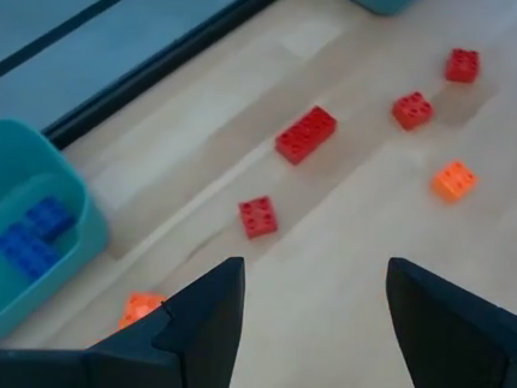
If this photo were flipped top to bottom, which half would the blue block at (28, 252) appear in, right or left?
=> left
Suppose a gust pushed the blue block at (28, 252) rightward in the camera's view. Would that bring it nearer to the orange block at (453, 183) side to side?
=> yes
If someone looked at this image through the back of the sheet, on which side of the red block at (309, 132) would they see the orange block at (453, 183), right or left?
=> left
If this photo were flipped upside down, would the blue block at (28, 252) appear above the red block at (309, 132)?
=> yes
